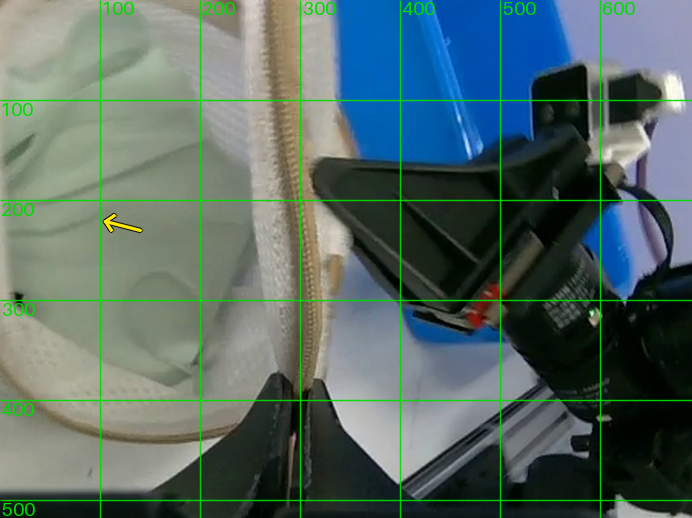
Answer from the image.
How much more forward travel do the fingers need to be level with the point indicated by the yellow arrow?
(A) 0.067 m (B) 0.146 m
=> B
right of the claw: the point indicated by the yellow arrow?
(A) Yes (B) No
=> B
